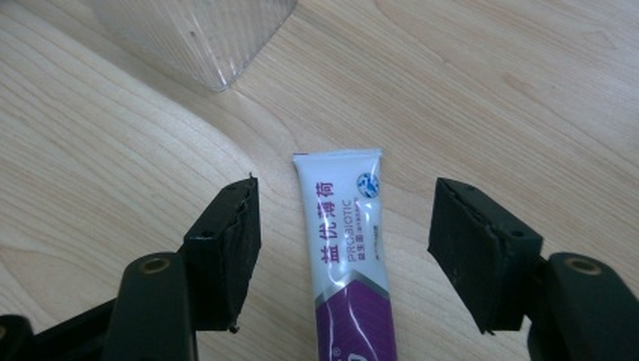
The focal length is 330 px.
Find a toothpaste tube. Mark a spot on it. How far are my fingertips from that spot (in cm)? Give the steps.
Where the fingertips would meet: at (344, 199), depth ≈ 11.2 cm
Toothpaste tube: at (338, 173), depth ≈ 16.0 cm
Ahead = object depth − fingertip depth = 16.0 − 11.2 = 4.8 cm
Right of the fingertips ≈ 0.1 cm
Down from the fingertips ≈ -1.0 cm
Total distance = √(ahead² + right² + down²) = √(4.8² + 0.1² + (-1.0)²) = 4.9 cm
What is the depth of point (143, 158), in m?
0.174
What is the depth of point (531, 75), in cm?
19.5
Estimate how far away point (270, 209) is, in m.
0.169
